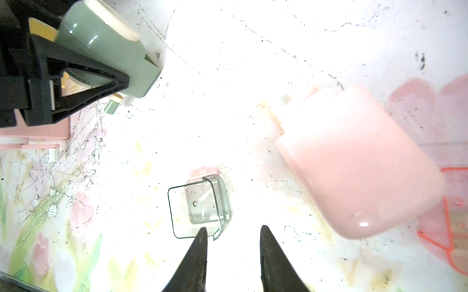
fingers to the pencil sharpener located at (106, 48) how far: approx 195 mm
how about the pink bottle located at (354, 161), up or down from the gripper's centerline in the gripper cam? Nudge it up.
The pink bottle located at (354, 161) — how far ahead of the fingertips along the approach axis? The pink bottle located at (354, 161): 6 mm.
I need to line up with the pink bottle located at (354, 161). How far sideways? Looks like 60 mm right.
